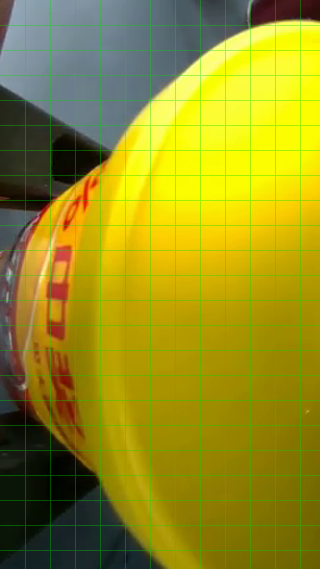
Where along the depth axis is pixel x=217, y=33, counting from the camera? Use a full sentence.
Pixel x=217, y=33 lies at roughly 12.8 inches from the camera.
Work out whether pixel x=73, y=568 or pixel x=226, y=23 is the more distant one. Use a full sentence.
Checking pixel x=73, y=568 against pixel x=226, y=23, the farther from the camera turns out to be pixel x=226, y=23.
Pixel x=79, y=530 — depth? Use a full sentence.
The distance from the camera to pixel x=79, y=530 is 10.5 inches.
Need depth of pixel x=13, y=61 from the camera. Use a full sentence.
The camera is separated from pixel x=13, y=61 by 9.8 inches.
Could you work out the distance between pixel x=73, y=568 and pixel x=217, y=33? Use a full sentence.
The distance from pixel x=73, y=568 to pixel x=217, y=33 is 15.1 inches.
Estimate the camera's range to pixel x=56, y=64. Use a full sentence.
The picture puts pixel x=56, y=64 at a depth of 10.3 inches.
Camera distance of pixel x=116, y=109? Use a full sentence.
Looking through the camera, pixel x=116, y=109 is about 11.1 inches away.
